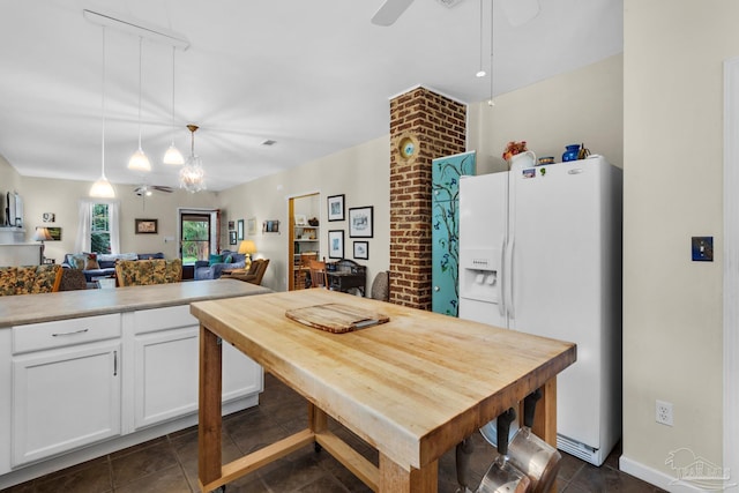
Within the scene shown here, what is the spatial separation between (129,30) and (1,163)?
17.6 feet

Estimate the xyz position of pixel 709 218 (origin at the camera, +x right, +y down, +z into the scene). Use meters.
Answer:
(1.54, -0.13, 1.58)

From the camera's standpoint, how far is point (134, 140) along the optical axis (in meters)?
4.71

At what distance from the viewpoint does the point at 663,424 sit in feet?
5.65

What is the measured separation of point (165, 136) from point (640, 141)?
5029mm

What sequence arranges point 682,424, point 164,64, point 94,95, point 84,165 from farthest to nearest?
1. point 84,165
2. point 94,95
3. point 164,64
4. point 682,424

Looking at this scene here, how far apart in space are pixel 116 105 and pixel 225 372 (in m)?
3.04

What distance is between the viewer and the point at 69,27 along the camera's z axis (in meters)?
2.25

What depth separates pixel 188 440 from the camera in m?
2.11

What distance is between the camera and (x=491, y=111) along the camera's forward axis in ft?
11.0

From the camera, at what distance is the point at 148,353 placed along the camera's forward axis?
79.4 inches

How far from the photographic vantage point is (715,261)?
1565mm

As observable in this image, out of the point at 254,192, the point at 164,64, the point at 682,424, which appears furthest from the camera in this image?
the point at 254,192

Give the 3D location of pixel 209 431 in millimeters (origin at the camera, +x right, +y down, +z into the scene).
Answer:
(-728, 841, 1579)

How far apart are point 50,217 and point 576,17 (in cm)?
999

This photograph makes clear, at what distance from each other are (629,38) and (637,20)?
0.09 metres

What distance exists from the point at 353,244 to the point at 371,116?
188 centimetres

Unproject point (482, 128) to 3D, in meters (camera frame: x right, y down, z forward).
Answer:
(1.12, -1.17, 3.44)

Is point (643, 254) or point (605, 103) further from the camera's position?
point (605, 103)

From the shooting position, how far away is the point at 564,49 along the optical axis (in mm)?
2480

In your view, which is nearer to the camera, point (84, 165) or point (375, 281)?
point (375, 281)

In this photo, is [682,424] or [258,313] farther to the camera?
[682,424]

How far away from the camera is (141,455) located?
1960mm
